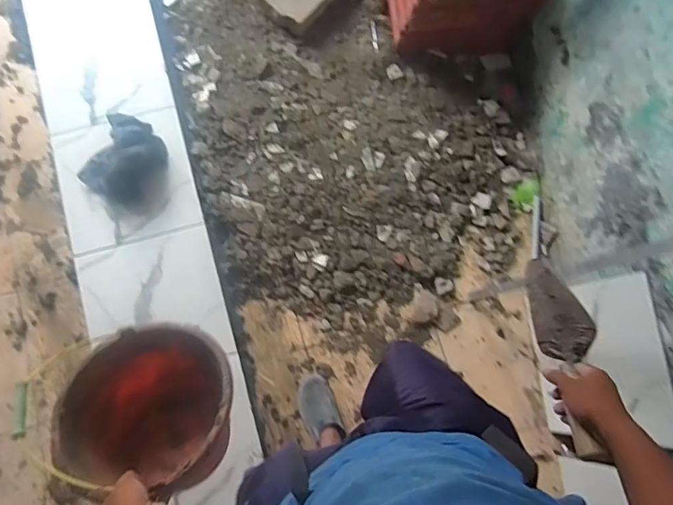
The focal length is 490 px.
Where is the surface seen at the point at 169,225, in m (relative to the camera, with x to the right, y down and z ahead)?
(-0.509, -0.083, 1.463)

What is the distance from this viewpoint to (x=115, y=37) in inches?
63.68

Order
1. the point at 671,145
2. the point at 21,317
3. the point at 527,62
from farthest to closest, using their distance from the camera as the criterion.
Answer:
the point at 527,62 > the point at 21,317 > the point at 671,145

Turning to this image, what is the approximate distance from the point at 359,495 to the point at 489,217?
1.337m

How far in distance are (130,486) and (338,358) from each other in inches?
36.84

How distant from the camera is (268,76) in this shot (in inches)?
65.32

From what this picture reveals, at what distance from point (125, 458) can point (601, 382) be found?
769mm

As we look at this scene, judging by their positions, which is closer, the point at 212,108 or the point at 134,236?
the point at 134,236

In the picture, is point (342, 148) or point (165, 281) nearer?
point (165, 281)

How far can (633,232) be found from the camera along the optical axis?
1254 millimetres

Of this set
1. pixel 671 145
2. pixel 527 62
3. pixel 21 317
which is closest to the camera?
pixel 671 145

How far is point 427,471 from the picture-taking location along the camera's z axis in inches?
16.91

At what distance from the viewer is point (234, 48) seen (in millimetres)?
1670

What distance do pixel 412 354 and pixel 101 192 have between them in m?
1.079

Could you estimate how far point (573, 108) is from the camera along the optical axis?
57.94 inches

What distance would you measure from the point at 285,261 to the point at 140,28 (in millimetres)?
954

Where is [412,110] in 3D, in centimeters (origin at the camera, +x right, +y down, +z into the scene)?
(25.3, -48.1, 167.7)

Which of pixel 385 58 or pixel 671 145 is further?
pixel 385 58

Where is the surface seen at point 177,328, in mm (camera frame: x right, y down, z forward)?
(-271, 129, 815)

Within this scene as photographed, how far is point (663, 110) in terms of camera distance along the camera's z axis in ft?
3.729

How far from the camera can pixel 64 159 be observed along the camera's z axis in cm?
147.3

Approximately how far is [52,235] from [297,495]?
4.308 feet

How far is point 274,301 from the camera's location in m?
1.516
